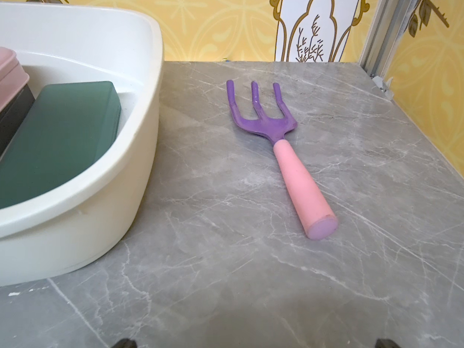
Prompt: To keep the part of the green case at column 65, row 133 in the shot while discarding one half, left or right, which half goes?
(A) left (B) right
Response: B

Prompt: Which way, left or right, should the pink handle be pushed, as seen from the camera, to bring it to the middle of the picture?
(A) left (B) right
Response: A

